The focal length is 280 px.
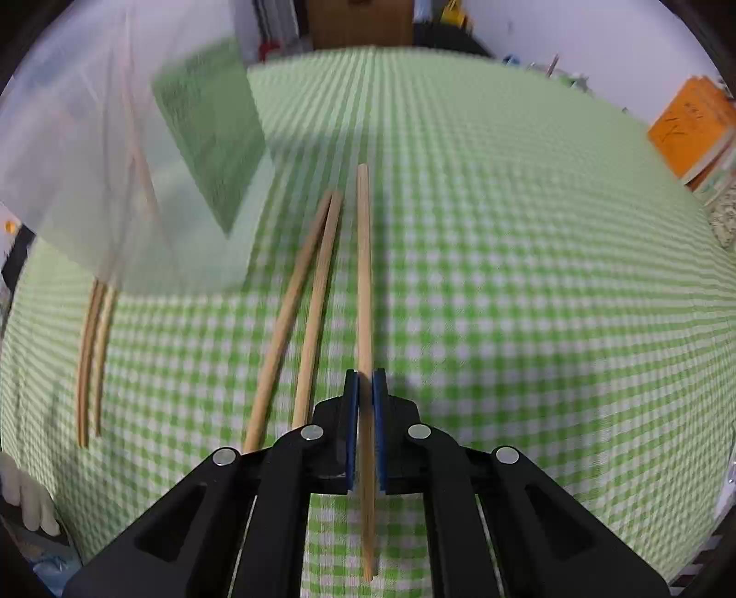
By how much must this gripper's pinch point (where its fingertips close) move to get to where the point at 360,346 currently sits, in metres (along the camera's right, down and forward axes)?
(-0.004, -0.017, 0.002)

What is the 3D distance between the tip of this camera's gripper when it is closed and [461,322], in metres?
0.06

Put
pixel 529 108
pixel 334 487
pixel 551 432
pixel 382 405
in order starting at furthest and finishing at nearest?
pixel 529 108 → pixel 551 432 → pixel 382 405 → pixel 334 487

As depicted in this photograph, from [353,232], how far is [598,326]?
174 millimetres

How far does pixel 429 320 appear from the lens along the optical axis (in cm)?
14.9

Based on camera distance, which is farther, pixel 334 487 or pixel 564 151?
pixel 564 151

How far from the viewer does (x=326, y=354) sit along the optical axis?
14.2cm

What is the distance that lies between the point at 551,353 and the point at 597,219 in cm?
13.5

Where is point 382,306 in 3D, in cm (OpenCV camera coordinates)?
(0.9, 0.1, 15.4)

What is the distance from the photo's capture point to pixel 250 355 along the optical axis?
14.5 centimetres

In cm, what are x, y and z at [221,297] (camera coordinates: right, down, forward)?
(-8.8, -0.5, 15.7)

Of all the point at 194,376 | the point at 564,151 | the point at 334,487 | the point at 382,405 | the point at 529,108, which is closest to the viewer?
the point at 334,487

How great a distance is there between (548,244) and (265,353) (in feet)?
0.64

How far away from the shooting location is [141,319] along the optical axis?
0.500ft

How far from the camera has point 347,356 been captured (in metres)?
0.14

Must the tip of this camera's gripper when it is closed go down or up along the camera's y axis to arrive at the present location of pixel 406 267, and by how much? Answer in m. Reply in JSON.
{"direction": "up", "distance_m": 0.058}

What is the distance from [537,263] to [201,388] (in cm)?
22.0

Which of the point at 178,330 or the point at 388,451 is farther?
the point at 178,330

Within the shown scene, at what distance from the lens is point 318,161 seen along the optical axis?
0.21m

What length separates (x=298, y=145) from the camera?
21.9 centimetres

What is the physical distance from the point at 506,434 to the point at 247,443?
0.428 feet

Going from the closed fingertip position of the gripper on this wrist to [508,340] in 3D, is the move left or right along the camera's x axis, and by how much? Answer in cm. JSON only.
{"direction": "right", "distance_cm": 7.7}

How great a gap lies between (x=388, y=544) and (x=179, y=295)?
192 millimetres

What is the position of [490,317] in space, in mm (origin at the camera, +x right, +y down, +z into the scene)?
(69, 7, 148)

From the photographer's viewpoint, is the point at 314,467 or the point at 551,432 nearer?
the point at 314,467

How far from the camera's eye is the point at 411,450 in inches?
2.97

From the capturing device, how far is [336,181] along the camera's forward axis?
0.641 feet
